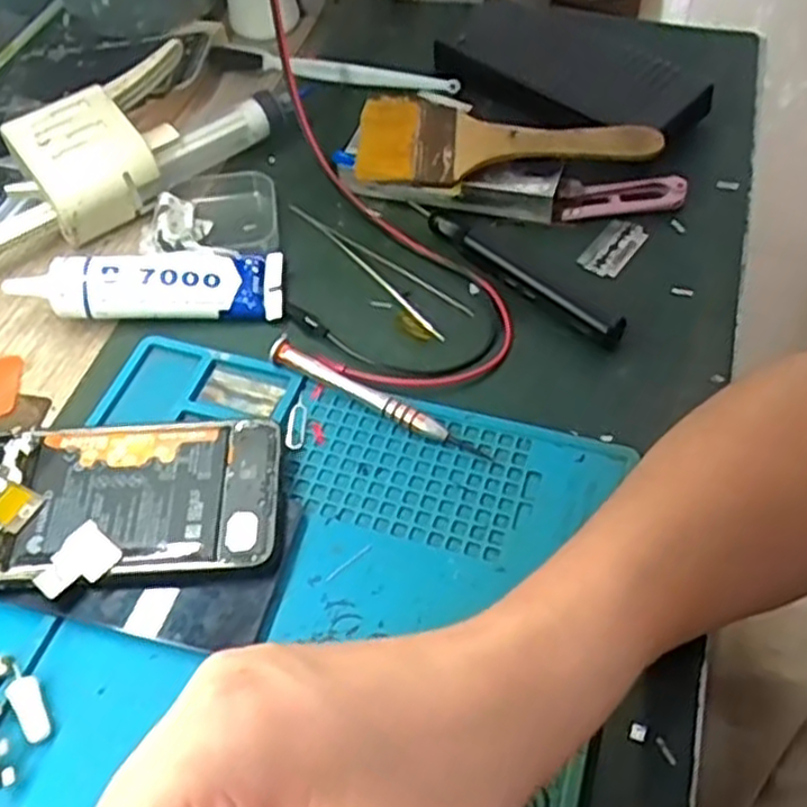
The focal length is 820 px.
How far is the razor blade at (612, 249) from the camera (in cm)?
44.2
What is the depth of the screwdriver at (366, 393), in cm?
37.9
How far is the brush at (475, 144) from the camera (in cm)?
45.6
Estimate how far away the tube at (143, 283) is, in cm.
42.6
